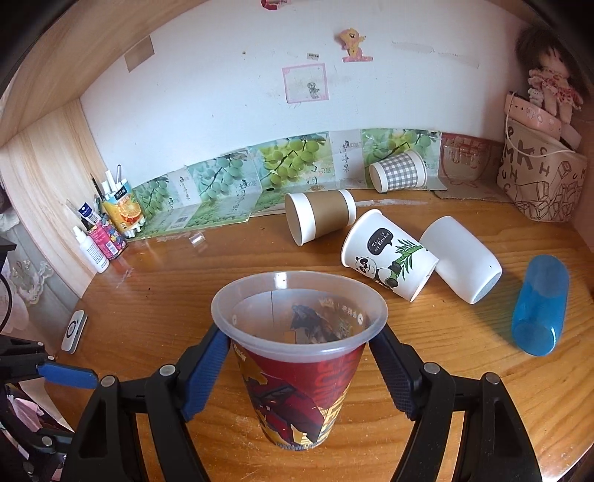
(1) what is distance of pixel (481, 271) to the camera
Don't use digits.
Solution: One hundred sixty-seven millimetres.
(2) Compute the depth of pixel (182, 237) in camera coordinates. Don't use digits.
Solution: Four hundred three millimetres.
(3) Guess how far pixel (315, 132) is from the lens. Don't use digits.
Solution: Three hundred sixty-four millimetres.
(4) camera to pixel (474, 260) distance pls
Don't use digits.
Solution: One hundred seventy-six millimetres.
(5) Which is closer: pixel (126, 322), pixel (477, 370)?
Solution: Pixel (477, 370).
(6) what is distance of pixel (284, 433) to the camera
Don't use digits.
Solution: One hundred sixteen millimetres.
